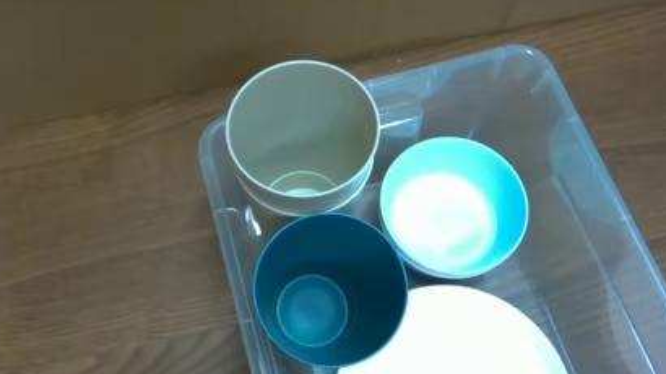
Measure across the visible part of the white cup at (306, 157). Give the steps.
True size ≈ 9.3 cm
Edge pixels: (291, 62), (316, 212)
Size in pixels = √((316 − 291)² + (212 − 62)²) = 152 px
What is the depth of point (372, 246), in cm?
33.9
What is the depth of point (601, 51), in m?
0.559
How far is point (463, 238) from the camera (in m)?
0.465
